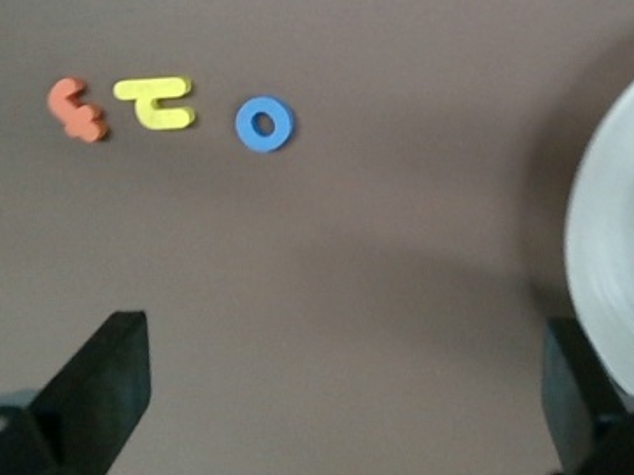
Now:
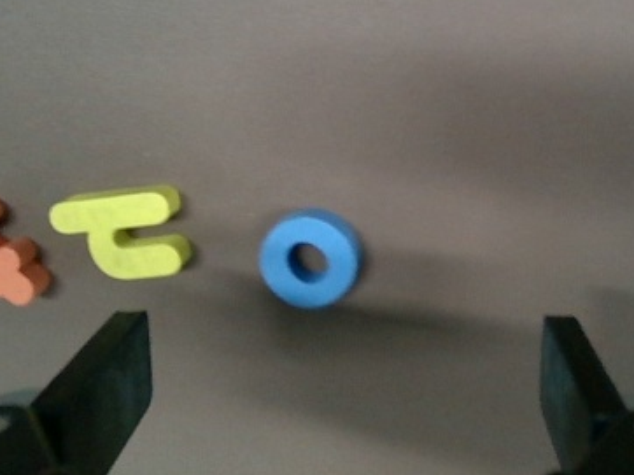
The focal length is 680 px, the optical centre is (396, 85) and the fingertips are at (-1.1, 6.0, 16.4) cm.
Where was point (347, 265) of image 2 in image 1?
[285, 127]
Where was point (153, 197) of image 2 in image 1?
[176, 80]
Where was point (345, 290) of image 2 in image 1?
[283, 142]
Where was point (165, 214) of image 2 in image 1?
[183, 91]
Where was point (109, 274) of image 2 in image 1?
[146, 126]
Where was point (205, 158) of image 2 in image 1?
[209, 61]
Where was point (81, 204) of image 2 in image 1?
[133, 82]
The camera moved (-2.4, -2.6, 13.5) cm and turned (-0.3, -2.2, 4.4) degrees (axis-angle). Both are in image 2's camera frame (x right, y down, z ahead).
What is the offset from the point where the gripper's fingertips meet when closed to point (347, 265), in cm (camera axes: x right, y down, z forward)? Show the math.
Match in image 1: (285, 127)
Lens distortion: small
Corrected for the turn = (285, 127) rotated by (0.3, 2.2, -4.4) degrees = (315, 131)
Parallax in y = 131 - 265 = -134 px
Pixels from centre = 131 - 85 = 46 px
Depth = (focal length × move down - pixels from centre × move ahead) / parallax = (680 × (-2.6) - 46 × 13.5) / (-134) = (-1768 - 621) / (-134) = -2389 / (-134) = 17.8 cm
Right of the camera = (x - centre x) × depth / focal length = (347 - 396) × 17.8 / 680 = -1.3 cm
Down from the camera = (y - centre y) × depth / focal length = (265 - 85) × 17.8 / 680 = 4.7 cm
Offset = (right, down, depth) - fingertips = (-1.3, 4.7, 17.8) - (-1.1, 6.0, 16.4) = (-0.2, -1.3, 1.4) cm
Is that point where the fingertips would close? no
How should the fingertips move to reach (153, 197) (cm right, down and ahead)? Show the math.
Match in image 1: (176, 80)
Lens distortion: small
Corrected for the turn = (176, 80) rotated by (0.3, 2.2, -4.4) degrees = (205, 92)
Parallax in y = 92 - 197 = -105 px
Pixels from centre = 92 - 85 = 7 px
Depth = (focal length × move down - pixels from centre × move ahead) / parallax = (680 × (-2.6) - 7 × 13.5) / (-105) = (-1768 - 94.5) / (-105) = -1862.5 / (-105) = 17.7 cm
Right of the camera = (x - centre x) × depth / focal length = (153 - 396) × 17.7 / 680 = -6.3 cm
Down from the camera = (y - centre y) × depth / focal length = (197 - 85) × 17.7 / 680 = 2.9 cm
Offset = (right, down, depth) - fingertips = (-6.3, 2.9, 17.7) - (-1.1, 6.0, 16.4) = (-5.2, -3.1, 1.3) cm
Is that point where the fingertips would close? no
